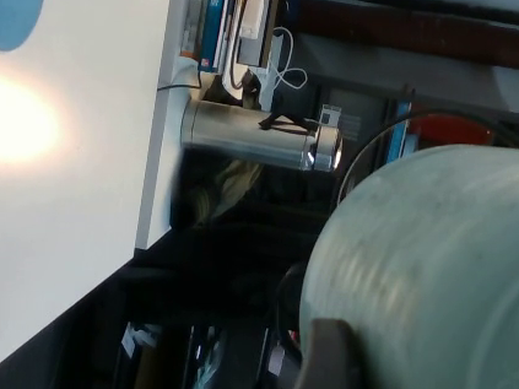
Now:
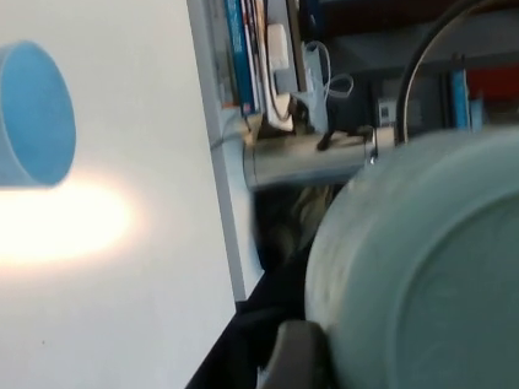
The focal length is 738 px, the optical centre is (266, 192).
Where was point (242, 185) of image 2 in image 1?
[175, 138]
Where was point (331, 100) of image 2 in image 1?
[281, 88]
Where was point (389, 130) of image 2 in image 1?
[334, 131]
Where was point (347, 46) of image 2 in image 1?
[309, 44]
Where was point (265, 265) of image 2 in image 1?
[174, 222]
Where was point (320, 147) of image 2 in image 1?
[263, 126]
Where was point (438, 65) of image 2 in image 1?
[389, 91]
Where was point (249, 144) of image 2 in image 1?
[195, 99]
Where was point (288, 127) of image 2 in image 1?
[238, 96]
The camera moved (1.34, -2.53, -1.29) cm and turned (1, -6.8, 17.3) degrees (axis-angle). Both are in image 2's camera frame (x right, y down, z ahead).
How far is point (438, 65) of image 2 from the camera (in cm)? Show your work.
Same point in image 1: (389, 91)
Lens distortion: small
With the camera's turn undone = (389, 91) rotated by (-1, 6.8, -17.3) degrees = (445, 56)
Disparity in y = 56 - 65 = -9 px, too small to triangulate
Depth ≈ 213.6 cm
